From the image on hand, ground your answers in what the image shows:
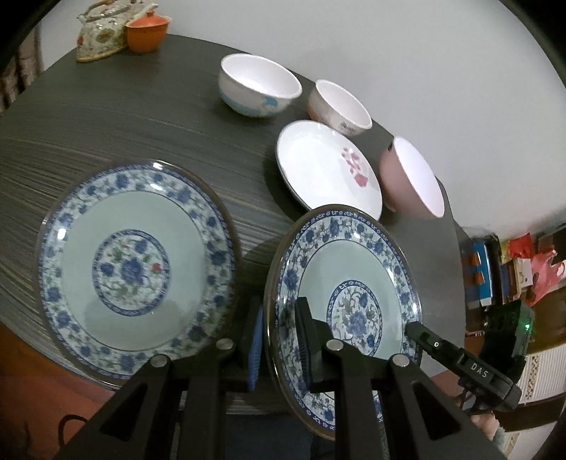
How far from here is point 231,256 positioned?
185 millimetres

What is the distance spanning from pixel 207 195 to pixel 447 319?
0.508 m

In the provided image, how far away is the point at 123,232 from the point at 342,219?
192 millimetres

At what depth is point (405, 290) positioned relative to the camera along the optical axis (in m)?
0.203

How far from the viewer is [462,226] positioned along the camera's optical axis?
30.09 inches

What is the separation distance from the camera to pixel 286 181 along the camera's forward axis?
0.707 ft

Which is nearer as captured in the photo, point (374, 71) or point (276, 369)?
point (276, 369)

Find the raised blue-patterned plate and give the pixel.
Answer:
[353, 283]

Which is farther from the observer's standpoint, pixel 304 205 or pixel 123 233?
pixel 304 205

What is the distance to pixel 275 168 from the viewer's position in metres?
0.254

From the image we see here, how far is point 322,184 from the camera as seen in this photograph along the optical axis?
10.77 inches

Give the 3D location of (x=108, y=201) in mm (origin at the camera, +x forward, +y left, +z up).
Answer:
(140, 148, 35)

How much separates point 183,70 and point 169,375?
389mm

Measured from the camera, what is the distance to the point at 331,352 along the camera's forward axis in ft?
0.243

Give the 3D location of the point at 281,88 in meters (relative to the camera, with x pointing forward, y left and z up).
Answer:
(0.259, 0.002, 0.225)

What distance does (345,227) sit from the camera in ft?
0.633

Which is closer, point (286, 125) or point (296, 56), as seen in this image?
point (286, 125)

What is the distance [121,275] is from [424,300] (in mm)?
433
